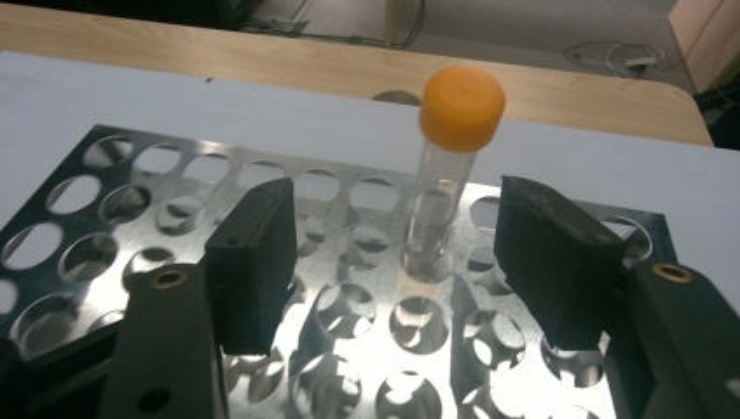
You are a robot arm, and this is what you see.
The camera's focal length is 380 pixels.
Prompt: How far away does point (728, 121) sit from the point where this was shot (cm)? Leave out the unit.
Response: 104.9

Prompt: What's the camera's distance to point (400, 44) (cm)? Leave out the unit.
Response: 152.5

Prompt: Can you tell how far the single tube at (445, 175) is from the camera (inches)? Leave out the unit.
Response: 4.4

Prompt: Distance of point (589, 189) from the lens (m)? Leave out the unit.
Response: 0.242

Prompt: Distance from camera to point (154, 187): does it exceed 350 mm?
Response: no

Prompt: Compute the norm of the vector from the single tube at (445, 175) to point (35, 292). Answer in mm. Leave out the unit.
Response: 139

